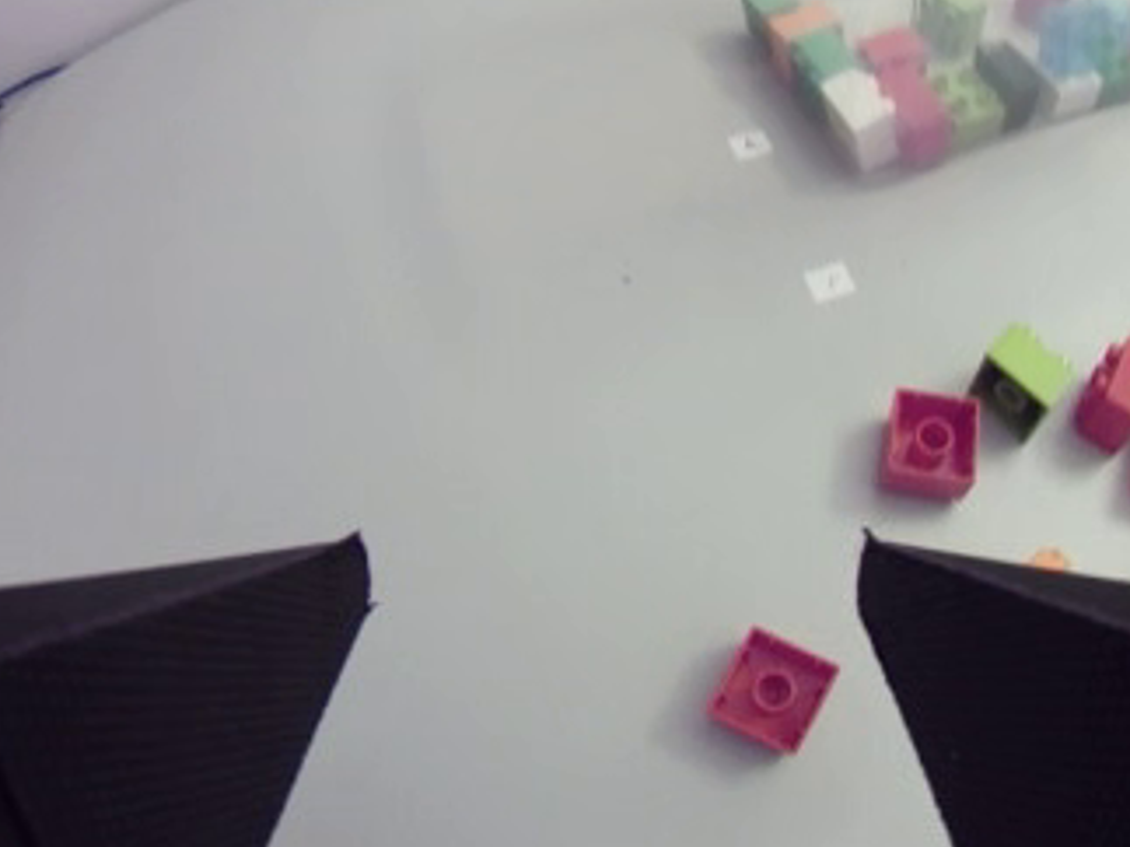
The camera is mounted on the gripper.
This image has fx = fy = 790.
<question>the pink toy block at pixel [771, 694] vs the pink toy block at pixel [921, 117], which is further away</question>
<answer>The pink toy block at pixel [921, 117] is the farther one.</answer>
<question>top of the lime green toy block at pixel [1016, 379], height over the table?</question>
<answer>Its top is 3.2 centimeters up.</answer>
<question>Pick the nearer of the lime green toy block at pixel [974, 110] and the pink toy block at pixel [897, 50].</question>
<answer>the pink toy block</answer>
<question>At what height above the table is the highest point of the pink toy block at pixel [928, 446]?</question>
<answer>It reaches 2.3 centimeters.</answer>
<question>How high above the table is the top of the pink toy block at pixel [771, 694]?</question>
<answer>It reaches 2.3 centimeters.</answer>
